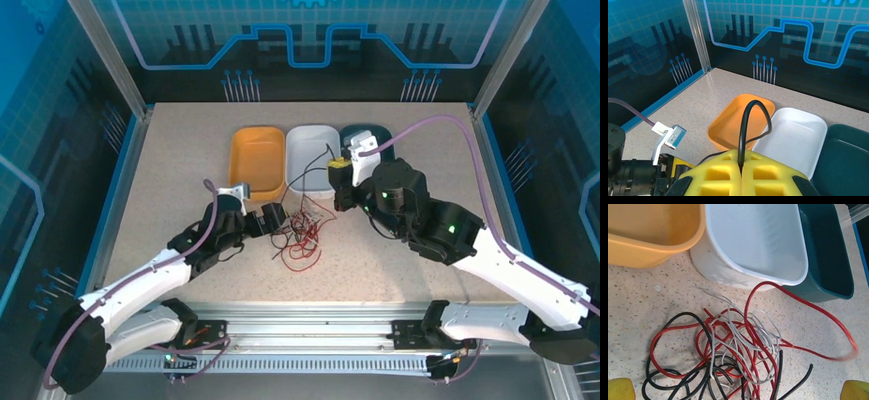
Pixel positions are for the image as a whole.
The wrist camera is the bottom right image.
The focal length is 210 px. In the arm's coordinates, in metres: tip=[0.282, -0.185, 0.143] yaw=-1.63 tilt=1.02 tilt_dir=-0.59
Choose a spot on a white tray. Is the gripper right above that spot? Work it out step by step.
White tray: pixel (750, 234)
Where the gripper would land: (646, 390)
Offset right in the picture: about 0.123 m
Offset up in the picture: about 0.235 m
Picture right, in the arm's axes = (cos(yaw), sin(yaw)) = (cos(-1.63), sin(-1.63)) = (-0.059, -0.998)
Picture up, in the arm's axes = (-sin(yaw), cos(yaw)) = (0.998, -0.059)
Move = offset right * picture right + offset up * picture up = 0.123 * (-0.059, -0.998) + 0.235 * (0.998, -0.059) = (0.227, -0.137) m
New position = tip + move = (0.282, -0.185) + (0.227, -0.137) = (0.509, -0.322) m
Distance to move = sqrt(0.227^2 + (-0.137)^2) = 0.265 m
Lined up (within 0.02 m)? 0.265 >= 0.02, so no
